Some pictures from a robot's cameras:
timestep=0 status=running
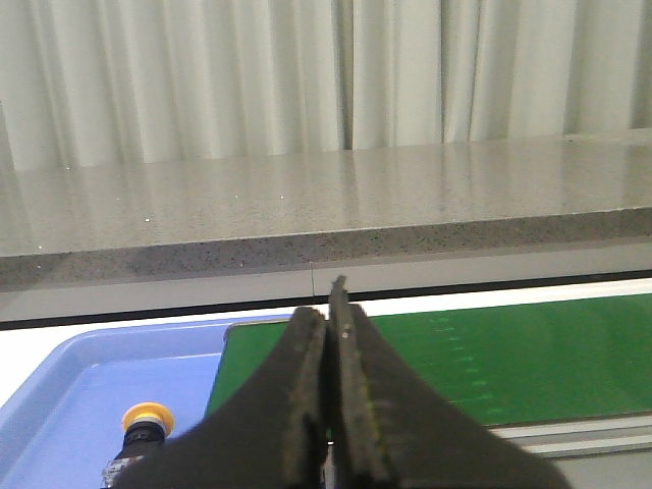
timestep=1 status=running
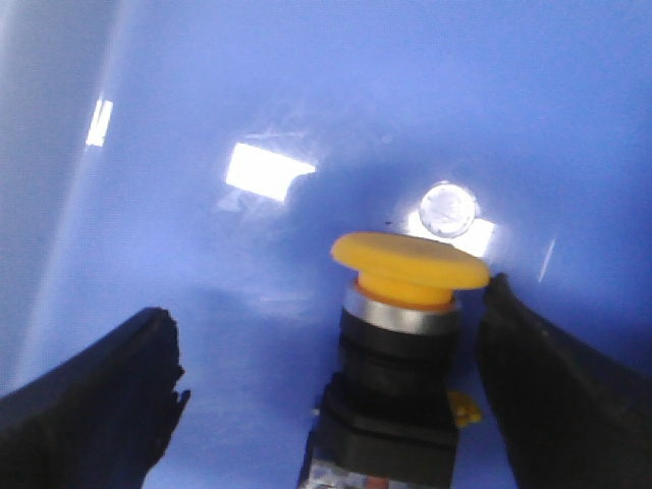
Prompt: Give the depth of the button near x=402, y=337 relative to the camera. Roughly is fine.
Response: approx. 12 cm

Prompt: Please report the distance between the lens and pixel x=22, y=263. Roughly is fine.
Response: approx. 14 cm

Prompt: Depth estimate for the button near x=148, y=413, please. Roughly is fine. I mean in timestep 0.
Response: approx. 39 cm

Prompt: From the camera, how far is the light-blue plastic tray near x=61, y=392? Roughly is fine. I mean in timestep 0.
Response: approx. 47 cm

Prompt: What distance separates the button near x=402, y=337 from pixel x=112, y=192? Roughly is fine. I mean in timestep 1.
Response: approx. 9 cm

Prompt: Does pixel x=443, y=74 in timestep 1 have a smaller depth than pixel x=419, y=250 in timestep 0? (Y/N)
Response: Y

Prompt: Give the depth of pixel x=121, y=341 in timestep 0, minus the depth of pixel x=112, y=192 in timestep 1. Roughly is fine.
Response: 37 cm

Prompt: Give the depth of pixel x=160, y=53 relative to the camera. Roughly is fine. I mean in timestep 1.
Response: approx. 15 cm

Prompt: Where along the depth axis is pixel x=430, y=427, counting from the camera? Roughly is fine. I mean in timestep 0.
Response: approx. 7 cm

